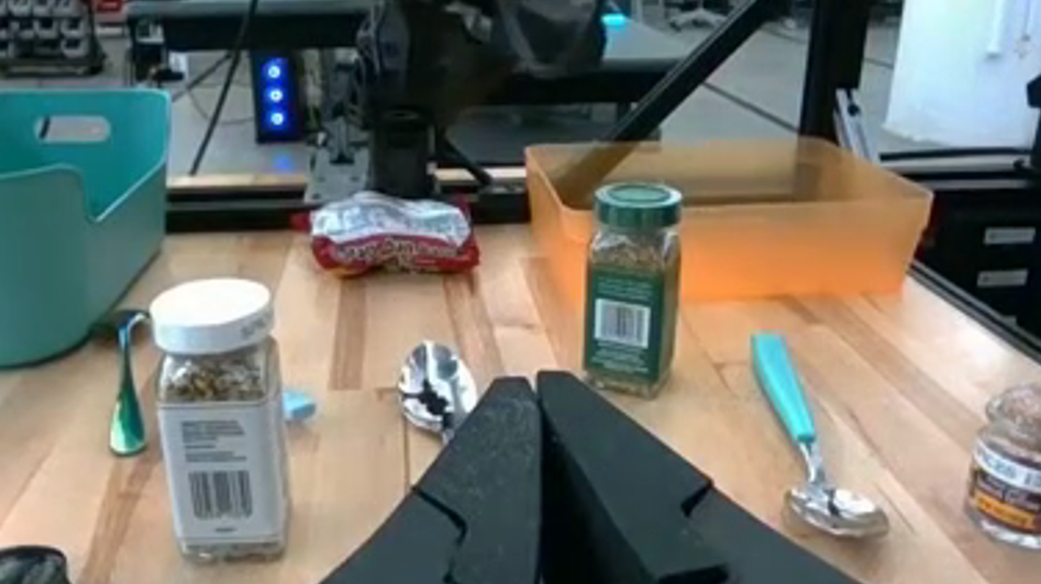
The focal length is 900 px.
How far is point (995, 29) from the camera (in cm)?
347.9
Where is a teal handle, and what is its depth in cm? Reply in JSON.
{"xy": [779, 380], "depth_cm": 46.7}
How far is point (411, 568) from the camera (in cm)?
6.2
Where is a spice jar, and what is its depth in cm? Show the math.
Pixel: (220, 394)
Endpoints: (209, 279), (232, 558)
Span in the image = √((232 - 209)² + (558 - 279)²) = 280 px
True span ≈ 11.2 cm
Distance = focal length × true span / span in the image = 900 × 11.2 / 280 = 36.0 cm
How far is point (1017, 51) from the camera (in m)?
3.469
